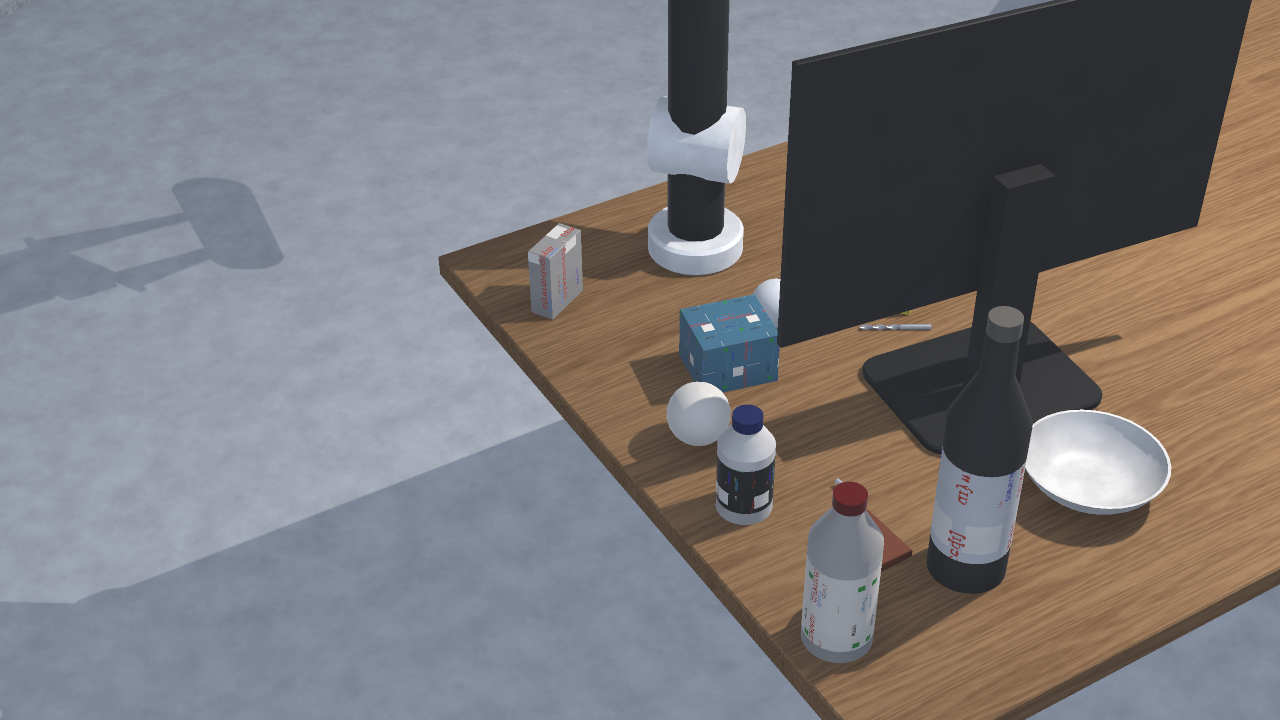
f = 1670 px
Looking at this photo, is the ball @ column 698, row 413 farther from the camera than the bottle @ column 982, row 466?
Yes.
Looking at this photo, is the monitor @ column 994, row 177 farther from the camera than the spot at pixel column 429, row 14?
No.
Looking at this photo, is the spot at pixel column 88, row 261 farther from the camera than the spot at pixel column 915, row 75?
Yes.
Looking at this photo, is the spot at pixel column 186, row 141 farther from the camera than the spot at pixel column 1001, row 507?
Yes.
